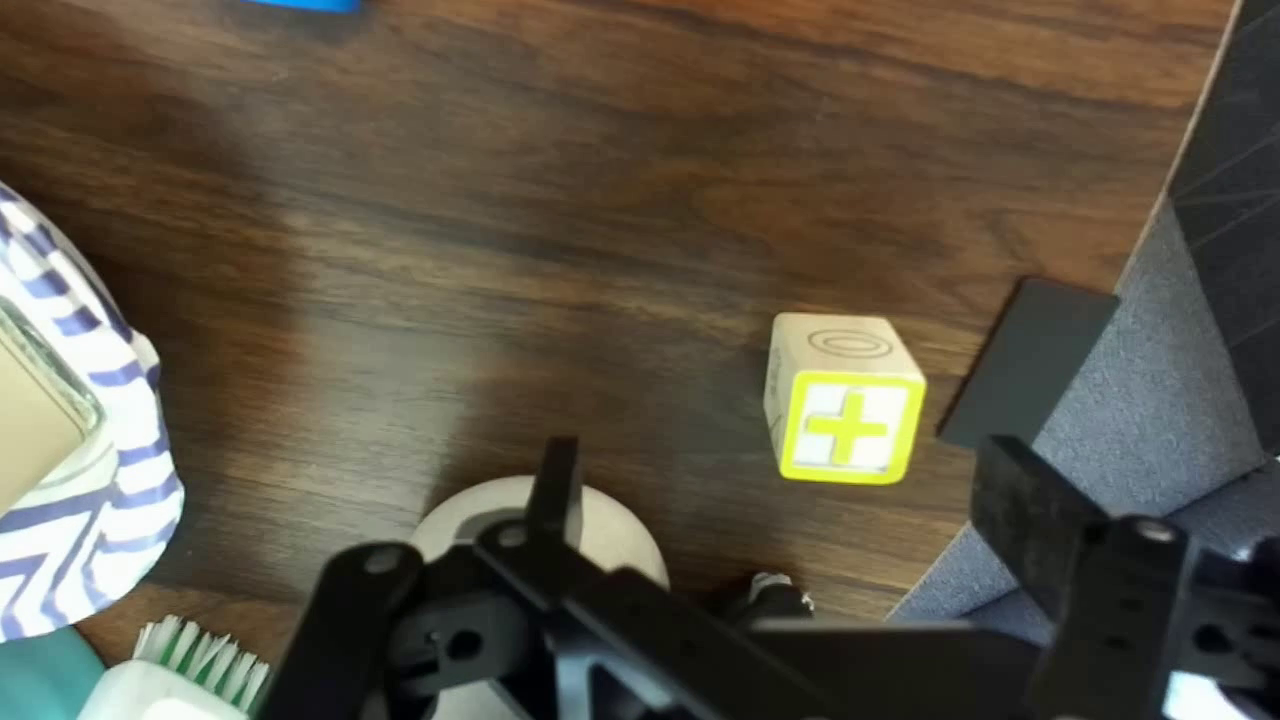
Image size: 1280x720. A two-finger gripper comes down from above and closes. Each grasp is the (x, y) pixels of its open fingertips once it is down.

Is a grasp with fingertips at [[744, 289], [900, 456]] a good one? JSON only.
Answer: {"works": true}

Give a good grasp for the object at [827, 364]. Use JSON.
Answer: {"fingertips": [[726, 374], [928, 378]]}

